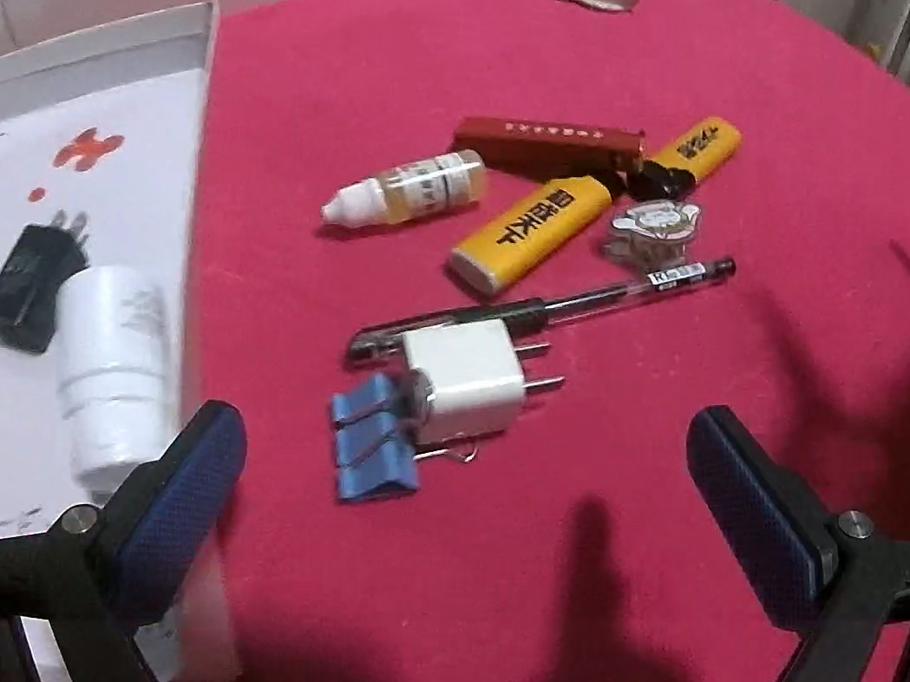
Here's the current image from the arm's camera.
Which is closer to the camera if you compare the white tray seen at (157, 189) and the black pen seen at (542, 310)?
The black pen.
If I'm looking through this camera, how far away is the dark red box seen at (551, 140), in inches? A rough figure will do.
8 in.
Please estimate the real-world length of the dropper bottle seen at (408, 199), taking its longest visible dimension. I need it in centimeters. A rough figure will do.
6 cm.
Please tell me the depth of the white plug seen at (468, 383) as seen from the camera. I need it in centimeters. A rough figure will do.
13 cm.
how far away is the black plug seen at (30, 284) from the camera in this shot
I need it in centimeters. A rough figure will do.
14 cm.
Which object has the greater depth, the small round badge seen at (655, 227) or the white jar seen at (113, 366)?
The small round badge.
